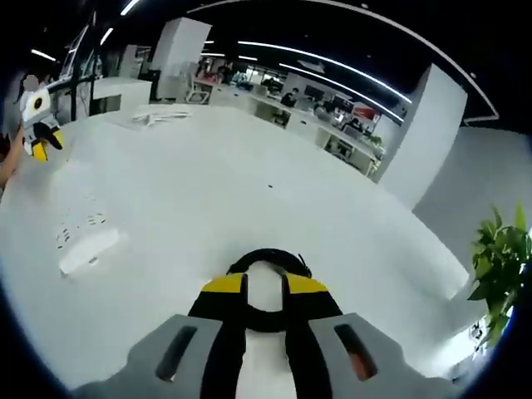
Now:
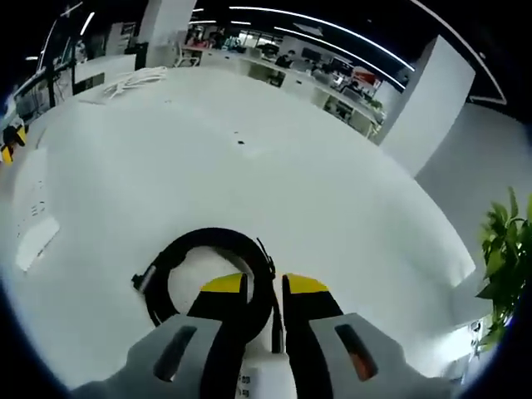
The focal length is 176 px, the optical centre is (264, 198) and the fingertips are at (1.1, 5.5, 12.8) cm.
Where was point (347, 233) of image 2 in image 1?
[356, 258]
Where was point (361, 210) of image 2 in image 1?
[365, 241]
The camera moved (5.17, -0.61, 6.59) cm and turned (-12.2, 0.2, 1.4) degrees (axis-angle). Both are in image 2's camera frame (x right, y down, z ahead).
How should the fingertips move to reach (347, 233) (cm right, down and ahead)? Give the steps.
Same point in image 1: (356, 258)
Lens distortion: too large to triangulate
Depth ≈ 22.7 cm
Right of the camera ≈ 11.9 cm
Down from the camera ≈ 5.1 cm
Offset = (right, down, depth) - fingertips = (11.9, 5.1, 22.7) - (1.1, 5.5, 12.8) = (10.8, -0.4, 9.9) cm
Would closing now pinch that exact spot? no
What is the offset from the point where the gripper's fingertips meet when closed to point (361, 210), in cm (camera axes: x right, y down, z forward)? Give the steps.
Same point in image 1: (365, 241)
Lens distortion: too large to triangulate
Depth ≈ 28.0 cm
Right of the camera ≈ 17.3 cm
Down from the camera ≈ 2.2 cm
Offset = (right, down, depth) - fingertips = (17.3, 2.2, 28.0) - (1.1, 5.5, 12.8) = (16.2, -3.3, 15.2) cm
Would closing now pinch that exact spot? no
